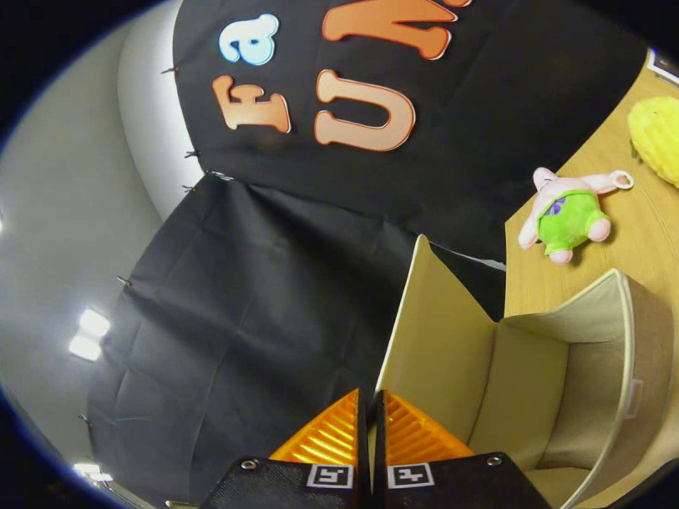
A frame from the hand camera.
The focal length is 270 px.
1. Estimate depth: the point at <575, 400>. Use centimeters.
roughly 21.0 centimeters
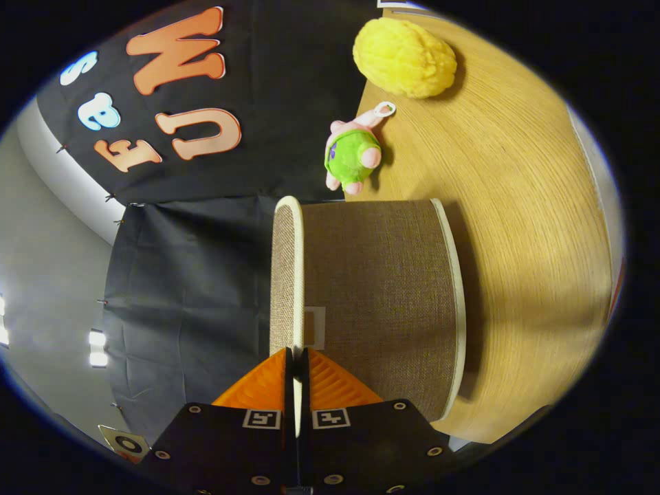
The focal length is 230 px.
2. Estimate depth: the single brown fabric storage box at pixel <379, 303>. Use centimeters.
roughly 16.5 centimeters
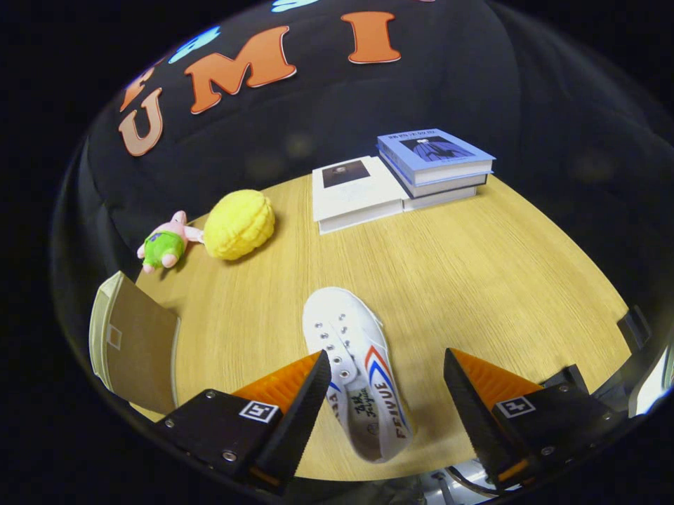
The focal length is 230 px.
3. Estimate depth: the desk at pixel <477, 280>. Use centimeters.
roughly 26.0 centimeters
